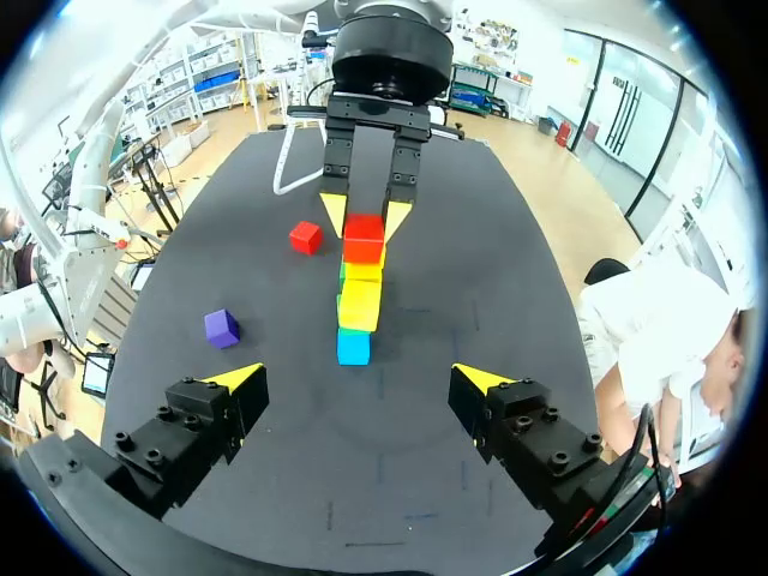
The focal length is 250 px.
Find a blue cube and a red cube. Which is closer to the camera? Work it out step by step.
Blue cube: pixel (353, 345), depth ≈ 23.4 cm
Red cube: pixel (307, 234), depth ≈ 31.6 cm
Depths: 23.4 < 31.6
Answer: blue cube
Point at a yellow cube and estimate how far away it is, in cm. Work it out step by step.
Position in the image: (361, 294)
Endpoints: (356, 328), (362, 281)
Size in pixels = √((362 − 356)² + (328 − 281)²) = 47 px
True size ≈ 3.8 cm
Distance from the camera = focal length × true size / size in pixels = 250 × 3.8 / 47 = 20.2 cm
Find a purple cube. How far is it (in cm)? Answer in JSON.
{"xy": [222, 333], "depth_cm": 23.2}
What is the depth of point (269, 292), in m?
0.299
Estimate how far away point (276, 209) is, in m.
0.388
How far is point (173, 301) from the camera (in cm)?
28.2
